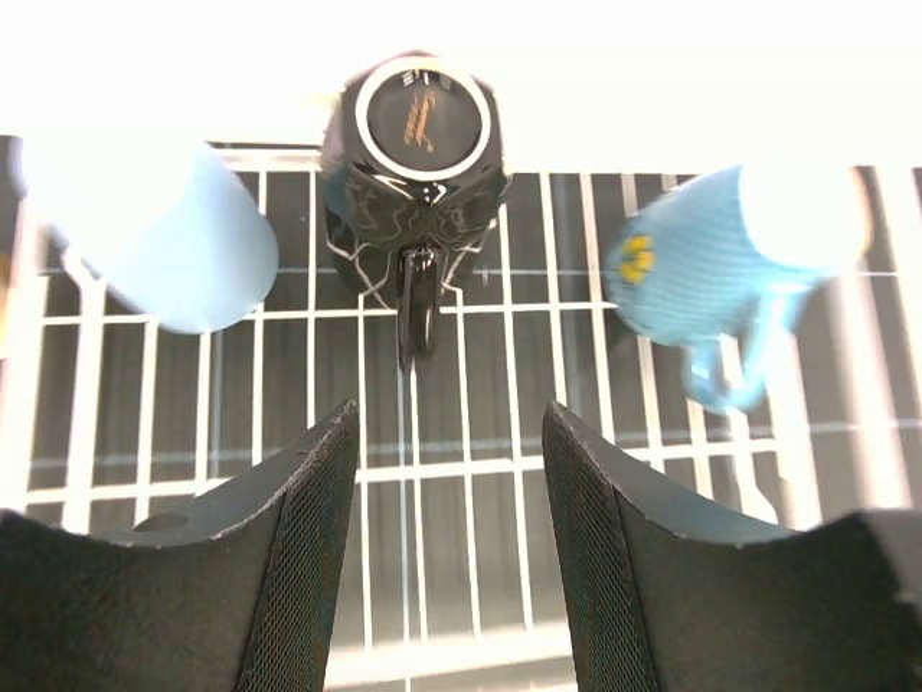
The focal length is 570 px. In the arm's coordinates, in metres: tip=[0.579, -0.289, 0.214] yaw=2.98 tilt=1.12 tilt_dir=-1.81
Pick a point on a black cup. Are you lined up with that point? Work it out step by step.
Black cup: pixel (414, 173)
Spot straight below the gripper: (402, 454)
Offset right in the picture ≈ -0.008 m, ignoring height (the point only appears right of the landing spot because of the viewpoint)
Offset up in the picture ≈ 0.090 m
Picture right, in the arm's axes = (cos(yaw), sin(yaw)) = (cos(2.98), sin(2.98)) = (-0.987, 0.161)
Picture up, in the arm's axes = (-sin(yaw), cos(yaw)) = (-0.161, -0.987)
Move = offset right · picture right + offset up · picture up = -0.008 · (-0.987, 0.161) + 0.090 · (-0.161, -0.987) = (-0.007, -0.090) m
New position = tip + move = (0.579, -0.289) + (-0.007, -0.090) = (0.572, -0.379) m
Length of the move = √((-0.007)² + (-0.090)²) = 0.090 m
Lined up (within 0.02 m)? 0.090 ≥ 0.02, so no
